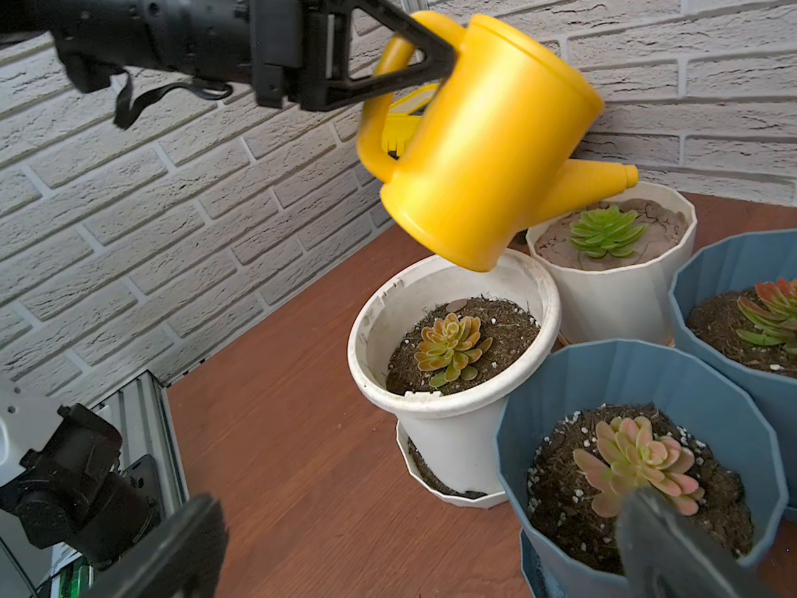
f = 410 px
### What three-part shift, in the hand's frame, reaches the yellow watering can, in inches? Round it. Write numbers in words.
Right: one inch, up: two inches and forward: seven inches

### How far are you from the wide white pot @ [452, 423]? Measure from the fingertips. Measure in inches. Round it. Write numbers in words.
Seven inches

### If the hand keeps moving straight where it points, how far until the fingertips are level with the yellowish-green succulent, in inches? Round it. Write numbers in words.
Nine inches

### If I wanted my jaws lined up with the ribbed white pot @ [609, 287], how far would I slide sideways, in inches? Round it. Write numbers in words.
Right: six inches

### Which way must you shift to be aligned with the yellowish-green succulent: left or right?
Right

### How far does the hand have to reach forward to get level with the ribbed white pot @ [609, 287], in inches? Round it. Write numbers in words.
Nine inches

